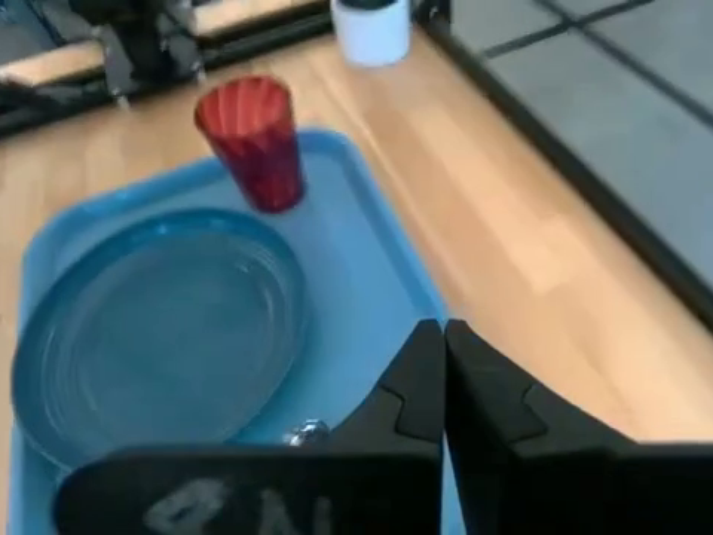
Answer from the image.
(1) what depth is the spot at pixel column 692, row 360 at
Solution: 36.1 cm
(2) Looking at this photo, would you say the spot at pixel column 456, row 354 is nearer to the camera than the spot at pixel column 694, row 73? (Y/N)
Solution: Y
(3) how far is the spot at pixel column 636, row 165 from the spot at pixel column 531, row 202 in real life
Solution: 132.4 cm
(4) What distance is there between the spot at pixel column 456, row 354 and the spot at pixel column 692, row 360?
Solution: 37.1 cm
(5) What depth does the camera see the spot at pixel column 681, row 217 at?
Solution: 138.7 cm
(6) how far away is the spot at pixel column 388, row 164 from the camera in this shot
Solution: 53.5 cm
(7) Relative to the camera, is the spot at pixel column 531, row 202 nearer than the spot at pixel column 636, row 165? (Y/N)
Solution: Y
